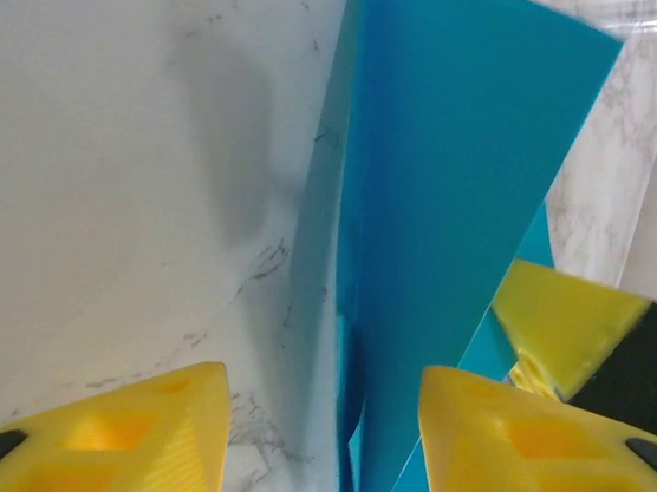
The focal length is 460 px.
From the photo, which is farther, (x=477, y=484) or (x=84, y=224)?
(x=84, y=224)

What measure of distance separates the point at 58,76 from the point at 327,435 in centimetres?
13.7

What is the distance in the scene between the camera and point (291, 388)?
142 millimetres

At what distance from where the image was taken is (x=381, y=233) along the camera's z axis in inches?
5.24

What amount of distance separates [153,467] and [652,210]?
2.482ft

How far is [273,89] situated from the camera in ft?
0.365

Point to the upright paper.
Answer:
(441,199)

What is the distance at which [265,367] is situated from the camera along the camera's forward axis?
13.1 cm

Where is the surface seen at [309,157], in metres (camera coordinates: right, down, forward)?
(-0.005, -0.024, 0.125)

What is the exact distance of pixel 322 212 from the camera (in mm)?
134

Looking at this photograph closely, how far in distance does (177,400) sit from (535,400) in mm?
57

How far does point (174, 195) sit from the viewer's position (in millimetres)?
97

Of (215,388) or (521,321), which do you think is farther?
(521,321)

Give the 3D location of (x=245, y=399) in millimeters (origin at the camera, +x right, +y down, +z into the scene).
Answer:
(-23, 42, 127)

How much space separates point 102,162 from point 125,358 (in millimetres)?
41

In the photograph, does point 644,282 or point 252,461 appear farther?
point 644,282

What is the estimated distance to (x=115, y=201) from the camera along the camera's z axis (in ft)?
0.290

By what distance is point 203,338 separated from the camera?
11.2 cm
